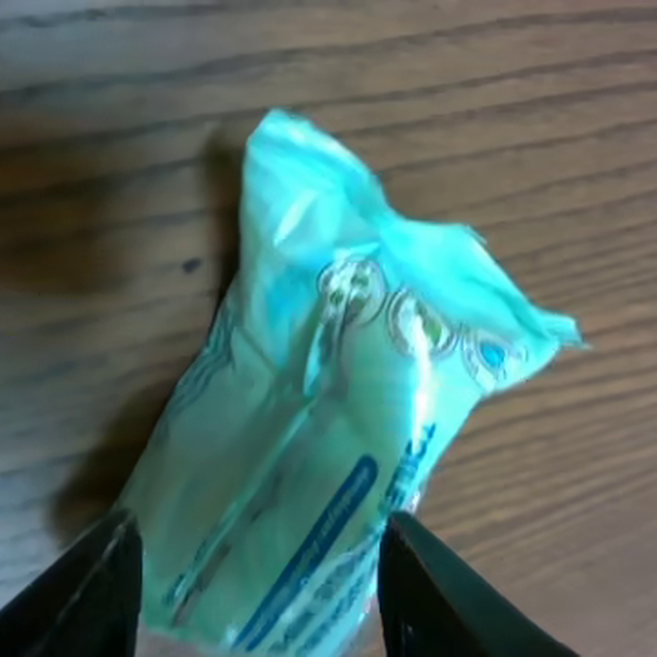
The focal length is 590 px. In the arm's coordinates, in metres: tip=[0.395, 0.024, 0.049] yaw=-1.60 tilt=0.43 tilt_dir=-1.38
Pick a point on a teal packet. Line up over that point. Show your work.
Teal packet: pixel (316, 402)
Spot straight below the gripper: (186, 434)
Error right in the picture ≈ 0.019 m
Error up in the picture ≈ 0.015 m
Picture right, in the arm's axes = (cos(yaw), sin(yaw)) = (cos(-1.60), sin(-1.60)) = (-0.029, -1.000)
Picture up, in the arm's axes = (-sin(yaw), cos(yaw)) = (1.000, -0.029)
Move = error right · picture right + error up · picture up = 0.019 · (-0.029, -1.000) + 0.015 · (1.000, -0.029) = (0.014, -0.019) m
Goal = tip + move = (0.395, 0.024) + (0.014, -0.019) = (0.409, 0.005) m
Distance to move = √(0.014² + (-0.019)²) = 0.024 m
Lined up already (within 0.02 m)? 0.024 ≥ 0.02, so no
